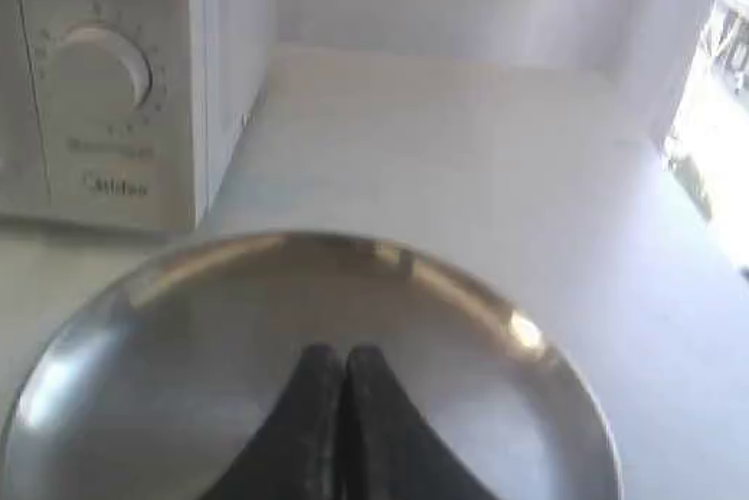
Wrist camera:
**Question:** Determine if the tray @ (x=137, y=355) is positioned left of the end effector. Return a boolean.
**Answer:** True

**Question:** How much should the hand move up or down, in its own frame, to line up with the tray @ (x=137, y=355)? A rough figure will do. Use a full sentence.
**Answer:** The up/down move of the end effector in its own frame that lines it up with the tray @ (x=137, y=355) is 11 cm down.

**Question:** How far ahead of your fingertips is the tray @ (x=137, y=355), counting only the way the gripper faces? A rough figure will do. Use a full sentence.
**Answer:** The gripper's remaining advance to be level with the tray @ (x=137, y=355) is 20 cm.

